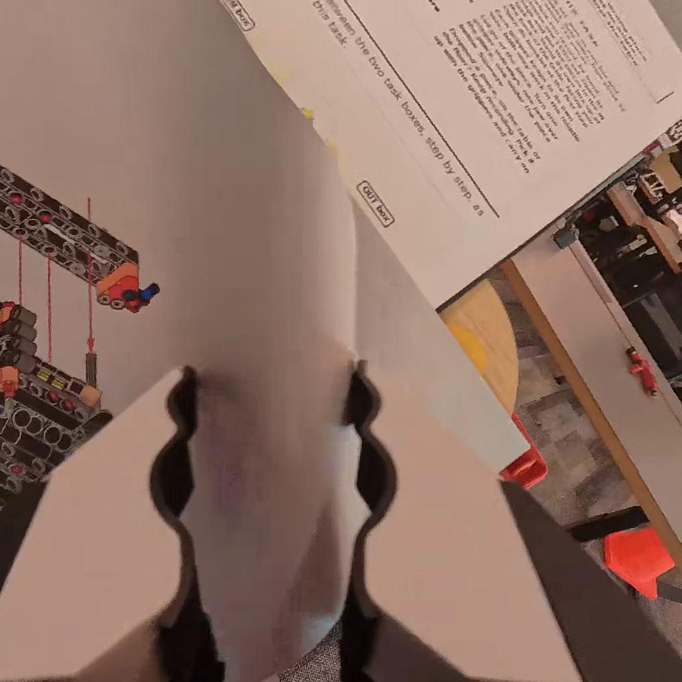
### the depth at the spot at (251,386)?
Approximately 15.0 centimeters.

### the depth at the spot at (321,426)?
Approximately 14.5 centimeters.

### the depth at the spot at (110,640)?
Approximately 5.7 centimeters.

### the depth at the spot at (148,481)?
Approximately 8.5 centimeters.

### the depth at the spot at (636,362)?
Approximately 165.9 centimeters.

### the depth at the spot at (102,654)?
Approximately 5.6 centimeters.

